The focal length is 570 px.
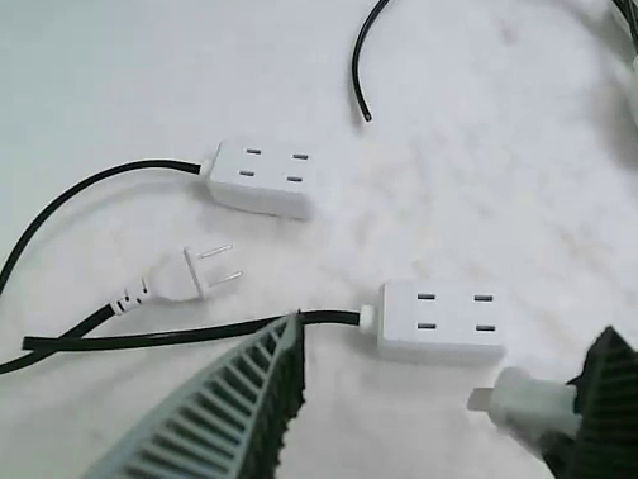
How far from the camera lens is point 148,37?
27.3cm

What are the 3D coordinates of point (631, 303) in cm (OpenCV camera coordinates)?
(11.6, 2.4, 21.5)

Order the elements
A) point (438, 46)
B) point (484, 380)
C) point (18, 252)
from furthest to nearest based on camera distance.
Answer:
point (438, 46) > point (18, 252) > point (484, 380)

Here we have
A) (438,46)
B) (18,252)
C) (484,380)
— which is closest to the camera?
(484,380)

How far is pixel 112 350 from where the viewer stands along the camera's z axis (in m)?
0.220

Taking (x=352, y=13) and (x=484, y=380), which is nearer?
(x=484, y=380)

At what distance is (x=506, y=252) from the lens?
0.224 meters

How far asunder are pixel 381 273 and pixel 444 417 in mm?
57

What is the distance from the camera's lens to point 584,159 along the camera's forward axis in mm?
236

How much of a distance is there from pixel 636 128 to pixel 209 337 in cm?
19.4

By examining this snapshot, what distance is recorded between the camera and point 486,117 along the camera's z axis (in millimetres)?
243

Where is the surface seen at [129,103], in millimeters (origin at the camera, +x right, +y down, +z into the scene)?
(-86, -62, 262)

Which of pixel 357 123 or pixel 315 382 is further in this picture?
pixel 357 123

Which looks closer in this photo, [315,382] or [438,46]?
[315,382]

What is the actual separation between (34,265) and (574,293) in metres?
0.212

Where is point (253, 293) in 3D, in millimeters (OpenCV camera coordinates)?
(-25, 21, 226)

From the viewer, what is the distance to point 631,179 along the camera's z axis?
0.232 meters

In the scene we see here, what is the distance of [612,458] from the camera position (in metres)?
0.088

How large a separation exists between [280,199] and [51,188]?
0.333 feet

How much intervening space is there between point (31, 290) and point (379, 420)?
0.474 feet

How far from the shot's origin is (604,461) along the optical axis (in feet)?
0.288

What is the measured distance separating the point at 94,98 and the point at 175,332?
0.120 meters

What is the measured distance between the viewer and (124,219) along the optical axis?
242mm
